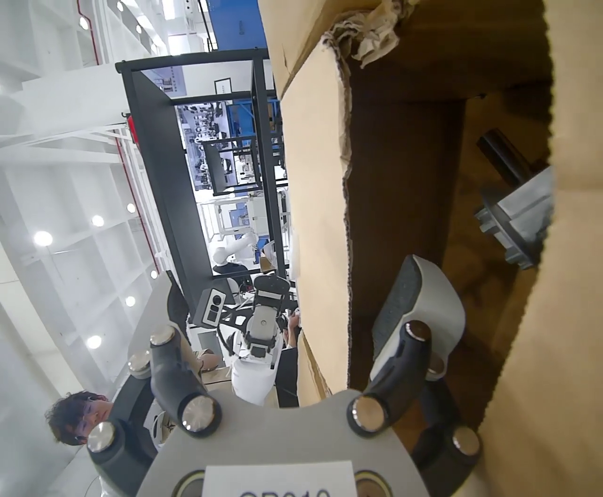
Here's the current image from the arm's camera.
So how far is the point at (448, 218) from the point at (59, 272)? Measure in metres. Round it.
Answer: 4.94 m
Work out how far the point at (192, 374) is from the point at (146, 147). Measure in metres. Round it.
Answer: 0.70 m
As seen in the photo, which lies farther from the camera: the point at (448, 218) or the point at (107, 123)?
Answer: the point at (107, 123)
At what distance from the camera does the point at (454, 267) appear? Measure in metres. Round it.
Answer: 0.22 m
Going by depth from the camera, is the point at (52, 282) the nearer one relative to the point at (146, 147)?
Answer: nope
